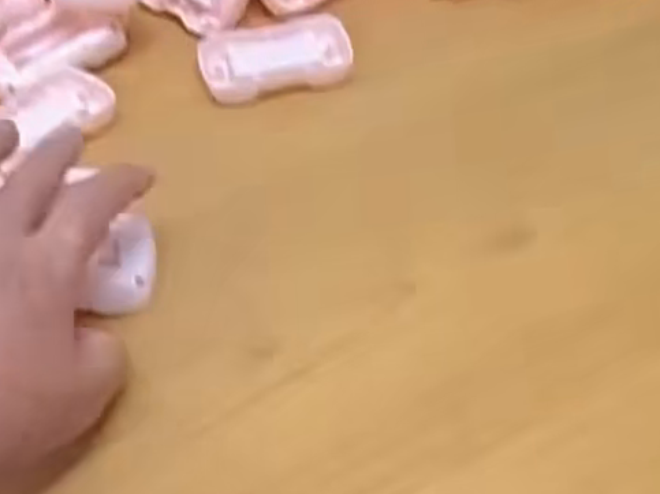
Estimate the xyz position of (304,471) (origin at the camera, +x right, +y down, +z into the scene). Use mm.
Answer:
(-11, 91, 390)

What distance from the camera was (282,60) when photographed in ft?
1.878

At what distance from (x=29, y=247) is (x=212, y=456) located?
11.3 centimetres

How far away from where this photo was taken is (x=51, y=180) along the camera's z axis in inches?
15.76

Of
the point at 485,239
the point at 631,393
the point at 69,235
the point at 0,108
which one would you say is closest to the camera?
the point at 69,235

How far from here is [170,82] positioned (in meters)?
0.574

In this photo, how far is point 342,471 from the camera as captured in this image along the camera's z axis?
0.390m

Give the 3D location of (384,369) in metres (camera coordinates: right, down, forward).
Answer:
(0.024, 0.053, 0.422)

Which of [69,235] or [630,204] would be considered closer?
[69,235]

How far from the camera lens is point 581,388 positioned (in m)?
0.412

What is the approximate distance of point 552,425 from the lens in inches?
15.72

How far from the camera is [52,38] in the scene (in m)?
0.591

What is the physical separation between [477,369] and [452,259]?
2.57 inches

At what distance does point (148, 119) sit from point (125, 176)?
14.6cm

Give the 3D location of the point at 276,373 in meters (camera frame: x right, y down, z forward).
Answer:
(-0.024, 0.056, 0.425)

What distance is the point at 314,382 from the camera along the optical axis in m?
0.420

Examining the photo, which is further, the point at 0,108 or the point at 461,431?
the point at 0,108

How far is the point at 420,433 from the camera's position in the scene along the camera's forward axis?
1.310 feet

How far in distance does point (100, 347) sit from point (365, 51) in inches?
10.75

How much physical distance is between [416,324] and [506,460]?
77 mm

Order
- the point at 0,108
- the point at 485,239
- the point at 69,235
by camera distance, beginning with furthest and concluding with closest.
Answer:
the point at 0,108 > the point at 485,239 > the point at 69,235

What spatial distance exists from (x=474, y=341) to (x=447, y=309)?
2.2 centimetres
